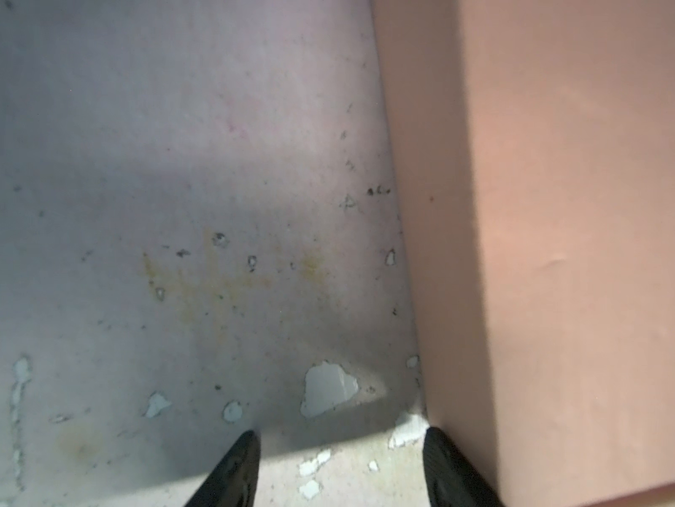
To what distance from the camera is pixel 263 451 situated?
94mm

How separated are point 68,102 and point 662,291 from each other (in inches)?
5.78

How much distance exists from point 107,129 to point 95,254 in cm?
3.2

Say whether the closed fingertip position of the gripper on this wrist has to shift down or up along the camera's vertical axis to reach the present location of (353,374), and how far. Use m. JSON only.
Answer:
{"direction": "up", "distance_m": 0.019}

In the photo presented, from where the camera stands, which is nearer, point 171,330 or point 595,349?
point 595,349

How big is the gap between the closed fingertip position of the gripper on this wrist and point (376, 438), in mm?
18

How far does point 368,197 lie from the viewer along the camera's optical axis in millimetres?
90

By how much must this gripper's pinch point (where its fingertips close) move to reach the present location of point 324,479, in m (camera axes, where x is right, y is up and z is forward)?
(-0.005, -0.019, 0.009)

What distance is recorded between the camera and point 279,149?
85 millimetres

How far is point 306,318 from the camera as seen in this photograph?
3.59 inches

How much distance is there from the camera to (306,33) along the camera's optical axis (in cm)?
8.3

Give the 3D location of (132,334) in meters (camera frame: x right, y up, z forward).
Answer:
(-0.062, -0.023, 0.085)

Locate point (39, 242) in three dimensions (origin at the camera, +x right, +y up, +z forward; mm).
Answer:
(-82, 3, 79)

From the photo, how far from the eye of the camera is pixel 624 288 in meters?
0.06

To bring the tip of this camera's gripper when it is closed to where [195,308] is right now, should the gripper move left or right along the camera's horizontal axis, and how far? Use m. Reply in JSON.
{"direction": "left", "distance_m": 0.043}

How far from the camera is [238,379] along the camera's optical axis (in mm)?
90

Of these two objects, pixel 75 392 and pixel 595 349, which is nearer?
pixel 595 349

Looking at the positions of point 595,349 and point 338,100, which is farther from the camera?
point 338,100

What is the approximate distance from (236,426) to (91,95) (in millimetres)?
98

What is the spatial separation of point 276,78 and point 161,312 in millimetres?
71

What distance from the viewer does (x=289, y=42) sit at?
0.270 feet

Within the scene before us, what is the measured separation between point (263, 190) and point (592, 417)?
0.10 meters

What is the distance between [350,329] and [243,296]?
36 millimetres

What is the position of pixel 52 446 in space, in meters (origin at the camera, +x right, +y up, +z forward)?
(-0.089, -0.056, 0.085)

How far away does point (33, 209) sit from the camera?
0.08m
